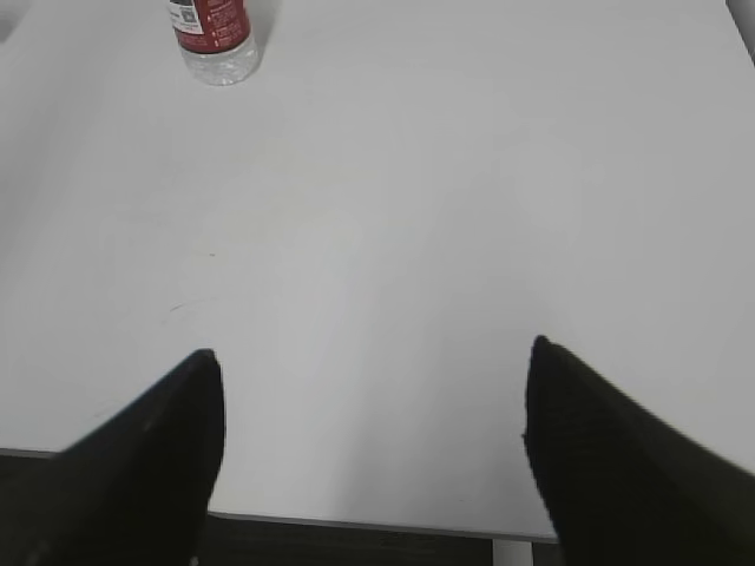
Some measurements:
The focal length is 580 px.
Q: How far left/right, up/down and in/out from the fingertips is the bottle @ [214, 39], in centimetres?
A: left: 12.0, then up: 4.2, then forward: 40.1
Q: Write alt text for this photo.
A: A view past two dark gripper fingers of a pale table with a partly visible bottle near the top left.
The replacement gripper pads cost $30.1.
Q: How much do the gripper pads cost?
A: The replacement gripper pads cost $30.1.
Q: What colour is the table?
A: The table is white.
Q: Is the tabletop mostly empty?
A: Yes, most of the tabletop is bare.
